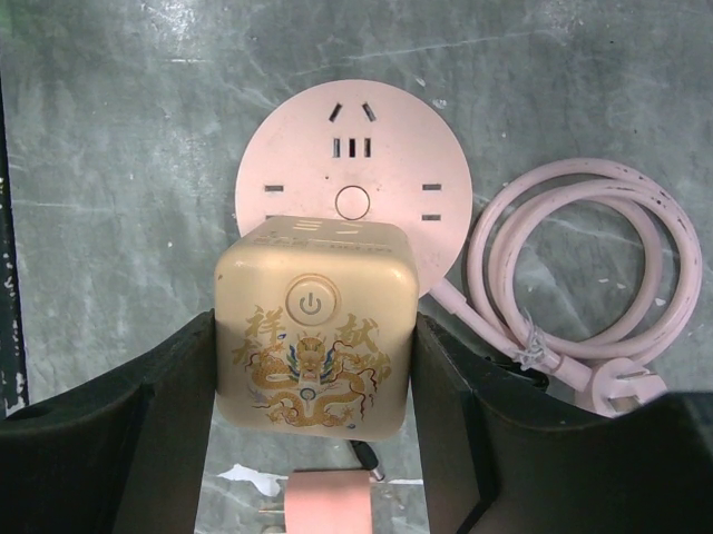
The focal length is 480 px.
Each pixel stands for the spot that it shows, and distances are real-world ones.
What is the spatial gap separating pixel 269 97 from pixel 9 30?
129mm

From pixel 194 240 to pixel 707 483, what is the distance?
0.753 feet

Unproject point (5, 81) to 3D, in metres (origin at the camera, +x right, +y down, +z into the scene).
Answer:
(-0.171, -0.090, 0.225)

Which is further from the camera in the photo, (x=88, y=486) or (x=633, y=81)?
(x=633, y=81)

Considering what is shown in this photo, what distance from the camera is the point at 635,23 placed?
219mm

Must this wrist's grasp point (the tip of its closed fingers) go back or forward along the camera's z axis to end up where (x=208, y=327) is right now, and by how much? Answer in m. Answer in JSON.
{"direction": "back", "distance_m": 0.021}

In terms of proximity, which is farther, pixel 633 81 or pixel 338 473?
pixel 338 473

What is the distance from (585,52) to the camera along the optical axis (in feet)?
0.726

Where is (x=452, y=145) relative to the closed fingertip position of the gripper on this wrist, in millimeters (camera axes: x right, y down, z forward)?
(51, -69, 53)

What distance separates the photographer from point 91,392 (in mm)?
84

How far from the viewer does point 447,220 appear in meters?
0.206

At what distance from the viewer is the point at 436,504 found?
10.7 centimetres

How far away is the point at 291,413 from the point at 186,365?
0.041 m

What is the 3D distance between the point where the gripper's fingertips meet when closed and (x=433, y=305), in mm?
104

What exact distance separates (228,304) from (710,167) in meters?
0.230

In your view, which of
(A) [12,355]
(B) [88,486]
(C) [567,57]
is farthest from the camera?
(A) [12,355]

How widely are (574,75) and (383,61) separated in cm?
8.7

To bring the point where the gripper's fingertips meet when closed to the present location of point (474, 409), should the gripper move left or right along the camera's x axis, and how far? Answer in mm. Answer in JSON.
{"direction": "right", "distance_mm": 30}

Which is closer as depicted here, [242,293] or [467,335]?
[242,293]

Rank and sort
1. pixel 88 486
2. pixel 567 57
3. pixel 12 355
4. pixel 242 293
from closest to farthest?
pixel 88 486 → pixel 242 293 → pixel 567 57 → pixel 12 355

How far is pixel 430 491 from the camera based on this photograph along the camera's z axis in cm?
11.2

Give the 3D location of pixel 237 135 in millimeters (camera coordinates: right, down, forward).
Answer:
(-57, -63, 228)

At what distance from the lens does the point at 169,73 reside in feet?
0.735

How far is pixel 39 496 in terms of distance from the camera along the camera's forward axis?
55 millimetres

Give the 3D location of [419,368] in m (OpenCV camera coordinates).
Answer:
(0.016, 0.026, 0.124)

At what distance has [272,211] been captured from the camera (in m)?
0.205

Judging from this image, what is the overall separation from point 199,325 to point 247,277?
0.059ft
